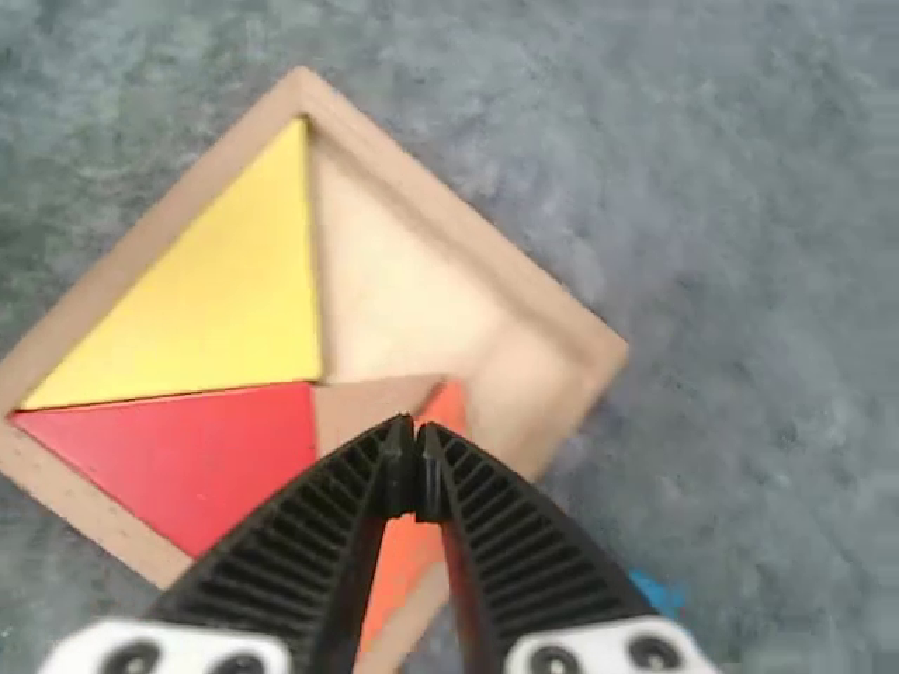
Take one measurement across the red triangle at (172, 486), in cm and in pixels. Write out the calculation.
Actual size ≈ 3.6 cm
Opposite edges: (163, 398), (179, 547)
Size in the image = √((179 - 163)² + (547 - 398)²) = 150 px
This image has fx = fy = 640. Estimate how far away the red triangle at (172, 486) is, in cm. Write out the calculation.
Depth = focal length · actual size / size in the image = 640 · 3.6 / 150 = 15.4 cm
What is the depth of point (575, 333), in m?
0.181
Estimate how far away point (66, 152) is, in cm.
16.7
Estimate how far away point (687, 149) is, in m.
0.201
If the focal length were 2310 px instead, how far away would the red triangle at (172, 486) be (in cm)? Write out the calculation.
Depth = focal length · actual size / size in the image = 2310 · 3.6 / 150 = 55.4 cm
